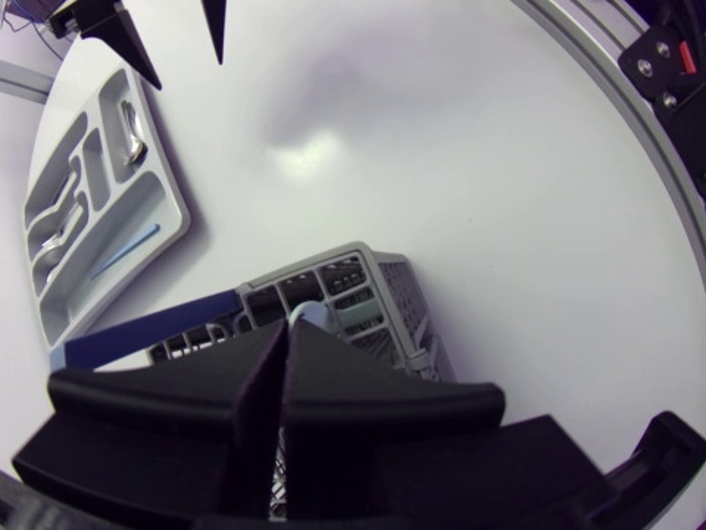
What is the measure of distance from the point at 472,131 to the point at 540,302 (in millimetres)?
133

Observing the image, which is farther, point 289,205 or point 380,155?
point 289,205

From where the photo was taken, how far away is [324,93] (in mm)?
257

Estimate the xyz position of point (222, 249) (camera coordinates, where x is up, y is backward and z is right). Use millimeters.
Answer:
(13, -290, -119)

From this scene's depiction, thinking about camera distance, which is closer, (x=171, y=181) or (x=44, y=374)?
(x=171, y=181)

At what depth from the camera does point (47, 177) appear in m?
0.356

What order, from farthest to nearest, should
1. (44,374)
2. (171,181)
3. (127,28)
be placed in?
(44,374) → (171,181) → (127,28)

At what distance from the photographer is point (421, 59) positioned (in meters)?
0.232

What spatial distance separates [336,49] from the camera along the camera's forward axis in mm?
252

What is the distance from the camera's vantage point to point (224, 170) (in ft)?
0.943

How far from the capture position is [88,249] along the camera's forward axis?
1.047 feet

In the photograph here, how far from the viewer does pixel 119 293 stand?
326 mm

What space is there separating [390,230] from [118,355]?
0.199 metres

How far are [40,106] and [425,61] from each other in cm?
121.0

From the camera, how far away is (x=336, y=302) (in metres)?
0.132

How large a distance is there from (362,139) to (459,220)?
9.7 cm

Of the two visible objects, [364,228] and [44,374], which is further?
[44,374]

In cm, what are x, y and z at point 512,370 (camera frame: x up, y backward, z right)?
(-7.9, -22.1, 12.1)

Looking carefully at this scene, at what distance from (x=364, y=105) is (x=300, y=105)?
0.058 m

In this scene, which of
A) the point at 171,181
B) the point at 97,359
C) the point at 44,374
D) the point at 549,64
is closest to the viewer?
the point at 97,359

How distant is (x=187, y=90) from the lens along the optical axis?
30.3cm

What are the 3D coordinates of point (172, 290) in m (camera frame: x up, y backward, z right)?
(-0.030, -0.311, -0.186)
